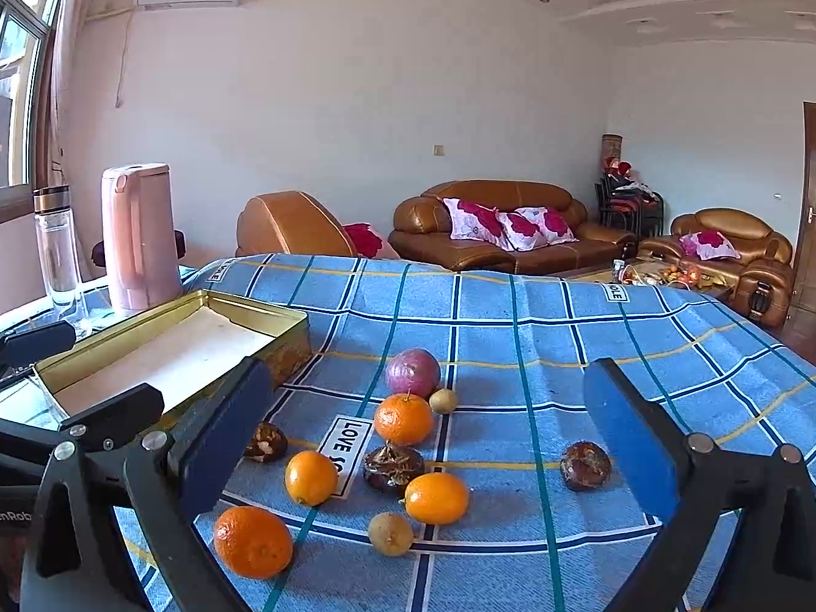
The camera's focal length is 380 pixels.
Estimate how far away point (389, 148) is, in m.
2.84
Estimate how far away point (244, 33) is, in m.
2.05
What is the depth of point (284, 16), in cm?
215.9
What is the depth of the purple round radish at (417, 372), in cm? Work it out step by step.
True size ≈ 5.0 cm
Edges: (386, 367), (440, 376)
Apparent size = √((440 − 386)² + (376 − 367)²) = 55 px
Distance = focal length × true size ÷ apparent size = 380 × 5.0 ÷ 55 = 34.5 cm
